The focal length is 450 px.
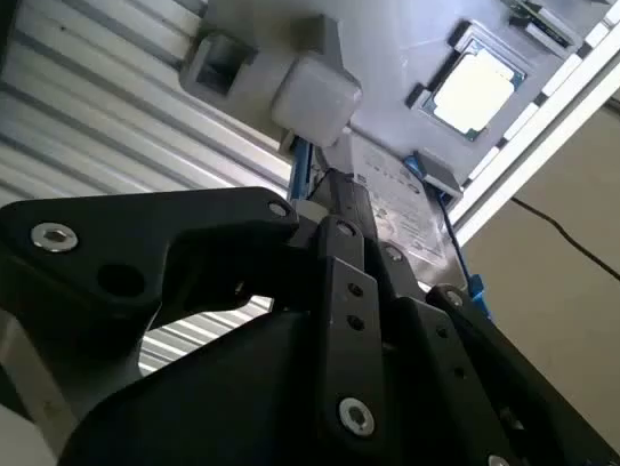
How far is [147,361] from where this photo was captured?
47.1cm

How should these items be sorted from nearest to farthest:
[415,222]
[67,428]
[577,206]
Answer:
[67,428] → [415,222] → [577,206]

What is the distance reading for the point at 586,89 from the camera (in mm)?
311

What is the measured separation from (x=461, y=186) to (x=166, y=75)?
236 mm

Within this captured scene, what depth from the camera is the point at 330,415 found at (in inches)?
2.41

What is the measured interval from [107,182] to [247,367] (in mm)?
325

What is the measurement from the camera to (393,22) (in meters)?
0.279

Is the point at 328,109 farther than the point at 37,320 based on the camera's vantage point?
Yes

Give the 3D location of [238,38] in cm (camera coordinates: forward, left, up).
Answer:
(28.9, 4.6, 12.6)

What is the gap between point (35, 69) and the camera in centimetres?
30.7

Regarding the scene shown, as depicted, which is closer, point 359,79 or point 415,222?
point 415,222

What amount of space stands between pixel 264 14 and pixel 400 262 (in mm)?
222

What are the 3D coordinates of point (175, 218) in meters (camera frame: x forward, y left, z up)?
(0.088, 0.026, 0.003)

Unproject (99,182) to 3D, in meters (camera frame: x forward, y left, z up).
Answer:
(0.355, 0.163, 0.040)

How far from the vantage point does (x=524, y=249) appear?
1.358 m

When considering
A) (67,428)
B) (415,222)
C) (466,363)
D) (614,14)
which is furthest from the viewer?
(614,14)

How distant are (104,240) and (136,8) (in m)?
0.265

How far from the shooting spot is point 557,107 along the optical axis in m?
0.317

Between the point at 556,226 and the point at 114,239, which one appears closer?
the point at 114,239

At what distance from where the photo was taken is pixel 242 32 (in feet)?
0.941

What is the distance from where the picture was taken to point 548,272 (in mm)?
1404

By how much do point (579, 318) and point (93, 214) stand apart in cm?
175.6

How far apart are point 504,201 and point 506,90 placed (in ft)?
0.340
